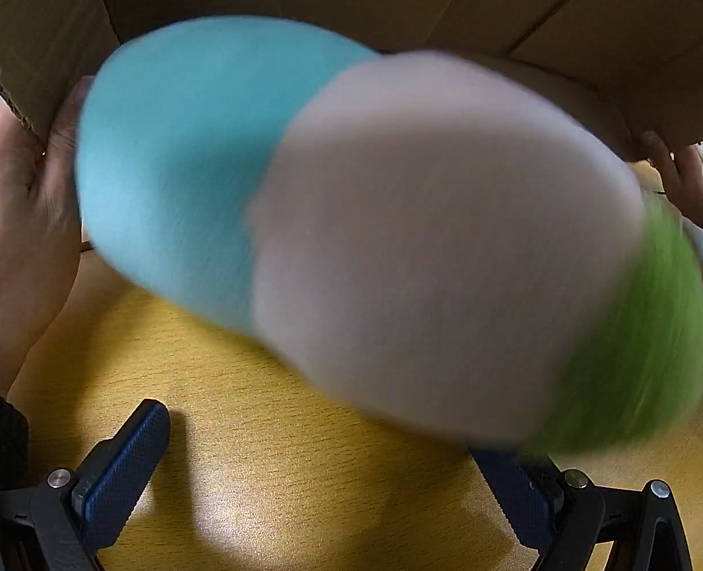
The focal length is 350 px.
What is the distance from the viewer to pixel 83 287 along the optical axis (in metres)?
0.121

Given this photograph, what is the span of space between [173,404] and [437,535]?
100mm

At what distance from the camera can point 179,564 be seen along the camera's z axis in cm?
7.6

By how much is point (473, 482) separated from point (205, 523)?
0.294ft

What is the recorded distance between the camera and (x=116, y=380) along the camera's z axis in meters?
0.104

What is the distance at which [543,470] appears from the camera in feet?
0.223

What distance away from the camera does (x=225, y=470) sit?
95 millimetres

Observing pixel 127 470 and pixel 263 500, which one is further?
pixel 263 500

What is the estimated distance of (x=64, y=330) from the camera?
110 millimetres

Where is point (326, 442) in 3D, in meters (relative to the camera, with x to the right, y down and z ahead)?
(-0.007, 0.050, 0.104)

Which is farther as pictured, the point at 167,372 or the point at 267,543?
the point at 167,372

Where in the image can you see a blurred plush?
[369, 244]

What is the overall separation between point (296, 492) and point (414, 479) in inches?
1.50

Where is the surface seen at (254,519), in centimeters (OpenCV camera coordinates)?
(-2.9, 7.3, 8.8)

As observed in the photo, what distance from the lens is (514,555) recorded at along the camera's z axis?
87mm

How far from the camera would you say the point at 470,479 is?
102 millimetres

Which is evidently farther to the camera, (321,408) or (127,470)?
(321,408)

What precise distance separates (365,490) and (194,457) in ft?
0.186
